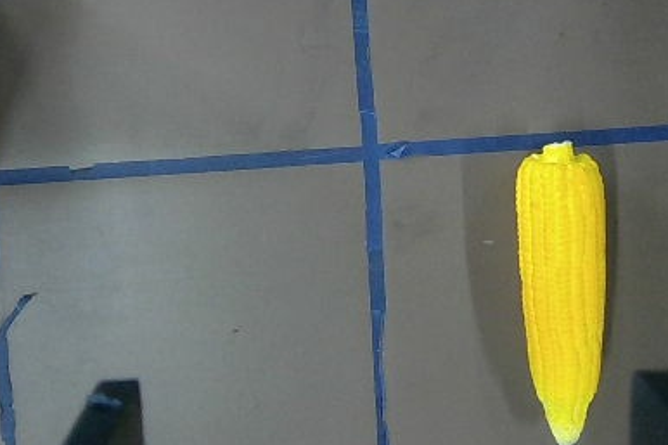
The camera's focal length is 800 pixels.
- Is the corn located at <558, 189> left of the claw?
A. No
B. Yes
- A.
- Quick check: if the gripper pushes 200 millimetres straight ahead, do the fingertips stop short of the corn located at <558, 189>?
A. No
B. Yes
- B.
